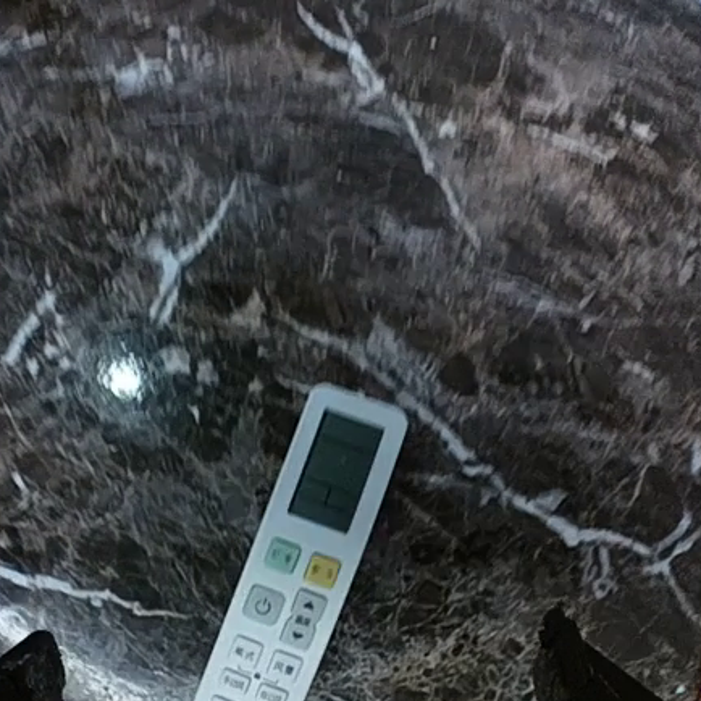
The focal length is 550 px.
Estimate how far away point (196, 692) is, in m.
0.185
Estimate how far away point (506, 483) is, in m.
0.196
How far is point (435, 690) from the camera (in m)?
0.181
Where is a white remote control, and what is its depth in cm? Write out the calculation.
Pixel: (328, 493)
Endpoints: (242, 570), (342, 608)
Size in the image = sqrt((342 - 242)^2 + (608 - 570)^2) = 107 px
Physical size ≈ 3.7 cm
Distance from the camera = focal length * physical size / size in the image = 550 * 3.7 / 107 = 19.0 cm
